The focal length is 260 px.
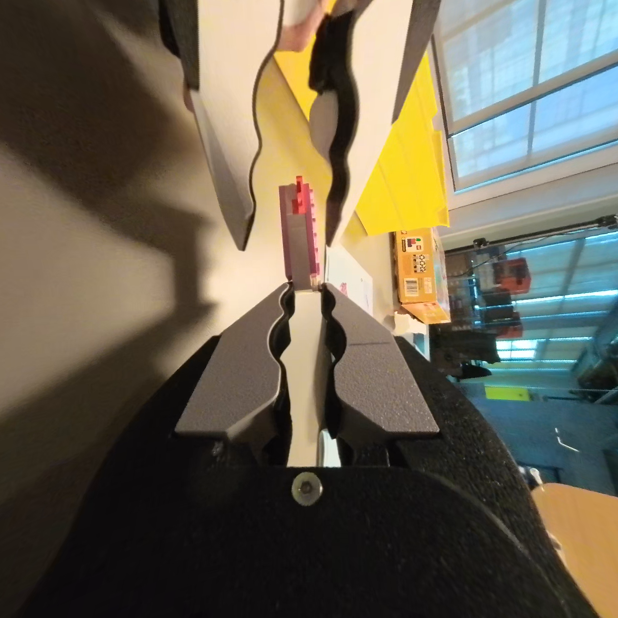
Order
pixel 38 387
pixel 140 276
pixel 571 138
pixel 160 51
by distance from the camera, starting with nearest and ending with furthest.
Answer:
pixel 38 387, pixel 140 276, pixel 160 51, pixel 571 138

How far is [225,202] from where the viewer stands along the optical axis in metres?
0.12

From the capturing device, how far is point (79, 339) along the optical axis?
0.307 ft

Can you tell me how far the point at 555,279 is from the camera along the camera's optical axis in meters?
4.18

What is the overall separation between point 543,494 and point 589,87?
11.430ft

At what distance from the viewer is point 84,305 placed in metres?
0.10

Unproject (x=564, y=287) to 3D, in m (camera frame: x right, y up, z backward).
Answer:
(4.227, 0.348, -4.285)

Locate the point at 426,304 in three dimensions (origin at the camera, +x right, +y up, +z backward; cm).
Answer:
(20.9, 0.7, -46.2)

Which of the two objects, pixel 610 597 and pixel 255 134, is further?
pixel 610 597

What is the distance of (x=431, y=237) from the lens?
0.46 m

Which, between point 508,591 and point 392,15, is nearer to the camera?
point 508,591

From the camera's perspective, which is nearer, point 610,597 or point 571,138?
point 610,597

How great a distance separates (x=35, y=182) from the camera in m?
0.09

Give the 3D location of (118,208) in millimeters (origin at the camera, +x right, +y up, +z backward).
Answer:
(-80, 42, -109)

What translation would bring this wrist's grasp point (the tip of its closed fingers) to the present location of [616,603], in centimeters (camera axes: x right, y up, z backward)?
(35.2, -35.0, -14.3)

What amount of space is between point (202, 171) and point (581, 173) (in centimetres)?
406.5

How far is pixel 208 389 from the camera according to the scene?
0.07m

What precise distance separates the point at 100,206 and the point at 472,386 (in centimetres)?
591.9

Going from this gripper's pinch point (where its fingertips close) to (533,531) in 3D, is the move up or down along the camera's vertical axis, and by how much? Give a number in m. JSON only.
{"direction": "down", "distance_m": 0.055}

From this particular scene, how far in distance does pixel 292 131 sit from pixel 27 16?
173 millimetres

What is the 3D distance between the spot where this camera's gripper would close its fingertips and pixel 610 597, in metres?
0.51

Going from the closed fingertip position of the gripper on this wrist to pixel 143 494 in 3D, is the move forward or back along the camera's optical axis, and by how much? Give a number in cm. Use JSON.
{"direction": "back", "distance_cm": 10.1}

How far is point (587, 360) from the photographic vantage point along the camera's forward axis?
4.59 metres

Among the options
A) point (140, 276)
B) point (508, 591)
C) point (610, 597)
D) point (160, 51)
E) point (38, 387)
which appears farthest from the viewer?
point (610, 597)

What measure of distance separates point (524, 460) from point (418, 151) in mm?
5128

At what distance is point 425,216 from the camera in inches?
12.41

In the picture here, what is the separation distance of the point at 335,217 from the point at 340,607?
13.7 centimetres
